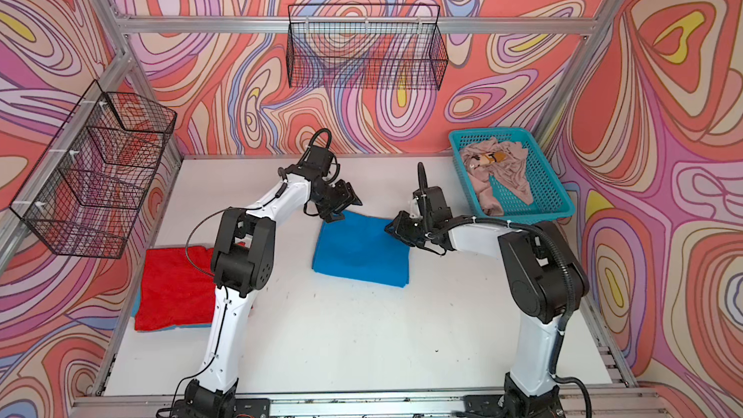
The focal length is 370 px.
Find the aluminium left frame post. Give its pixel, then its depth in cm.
(5, 241), 58.5 cm
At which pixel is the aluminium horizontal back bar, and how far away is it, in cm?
(126, 25), 90.7 cm
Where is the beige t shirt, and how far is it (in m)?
(506, 162), 1.177 m
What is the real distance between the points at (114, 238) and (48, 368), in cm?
29.8
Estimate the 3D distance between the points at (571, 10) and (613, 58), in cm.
16.0
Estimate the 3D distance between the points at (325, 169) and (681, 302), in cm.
77.2
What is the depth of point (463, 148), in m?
1.186
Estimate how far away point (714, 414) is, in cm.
65.6
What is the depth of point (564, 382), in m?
0.646
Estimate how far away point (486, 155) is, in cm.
116.4
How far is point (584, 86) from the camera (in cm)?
101.2
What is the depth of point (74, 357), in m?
0.766
